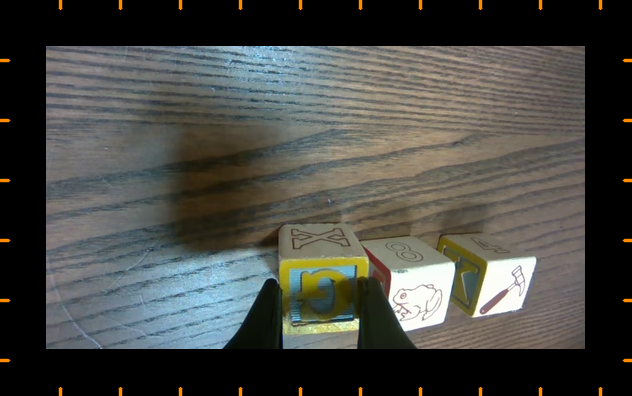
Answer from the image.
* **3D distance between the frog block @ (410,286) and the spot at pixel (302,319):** 5cm
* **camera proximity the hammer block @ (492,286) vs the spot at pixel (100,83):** The spot at pixel (100,83)
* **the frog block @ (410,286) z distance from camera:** 11cm
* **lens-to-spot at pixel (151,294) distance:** 11cm
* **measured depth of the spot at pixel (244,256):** 11cm
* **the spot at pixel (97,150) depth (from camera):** 9cm
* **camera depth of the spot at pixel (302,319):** 7cm
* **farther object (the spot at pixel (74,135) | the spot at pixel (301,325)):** The spot at pixel (74,135)
